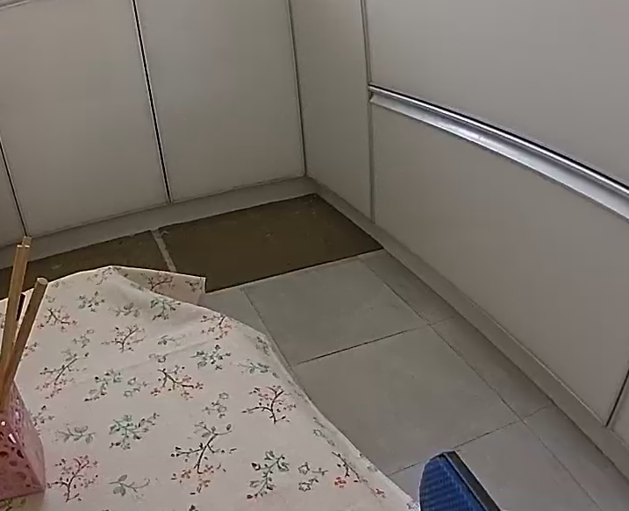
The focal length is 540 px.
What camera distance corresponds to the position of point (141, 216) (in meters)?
1.45

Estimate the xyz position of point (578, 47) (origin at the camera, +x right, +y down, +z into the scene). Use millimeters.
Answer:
(344, -265, 593)

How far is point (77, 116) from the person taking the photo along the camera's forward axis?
1.24 meters

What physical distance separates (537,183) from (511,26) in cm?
22.6

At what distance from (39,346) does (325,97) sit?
96.5 cm

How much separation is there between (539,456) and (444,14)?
2.330 ft

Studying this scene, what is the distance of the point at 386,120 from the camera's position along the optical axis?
1099 mm

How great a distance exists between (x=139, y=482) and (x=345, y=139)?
40.26 inches

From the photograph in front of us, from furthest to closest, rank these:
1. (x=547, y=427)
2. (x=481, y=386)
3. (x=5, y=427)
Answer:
1. (x=481, y=386)
2. (x=547, y=427)
3. (x=5, y=427)

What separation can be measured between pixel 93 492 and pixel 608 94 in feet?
2.32

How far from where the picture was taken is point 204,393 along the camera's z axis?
52.5cm

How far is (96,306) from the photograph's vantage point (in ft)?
2.19

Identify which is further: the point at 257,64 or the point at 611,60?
the point at 257,64

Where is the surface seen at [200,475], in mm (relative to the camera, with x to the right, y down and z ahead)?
(-94, 189, 429)

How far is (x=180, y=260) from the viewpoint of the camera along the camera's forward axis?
1334 millimetres

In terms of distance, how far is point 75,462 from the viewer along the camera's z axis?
0.44 m

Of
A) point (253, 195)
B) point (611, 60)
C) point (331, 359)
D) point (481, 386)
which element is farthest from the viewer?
point (253, 195)

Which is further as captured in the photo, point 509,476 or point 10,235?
point 10,235

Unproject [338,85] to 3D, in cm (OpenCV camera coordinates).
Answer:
(6.7, -40.5, 125.2)

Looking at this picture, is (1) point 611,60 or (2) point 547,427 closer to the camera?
(1) point 611,60

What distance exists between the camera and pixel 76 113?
123.6 cm

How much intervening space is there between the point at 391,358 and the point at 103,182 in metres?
0.88

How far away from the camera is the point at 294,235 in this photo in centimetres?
142.4
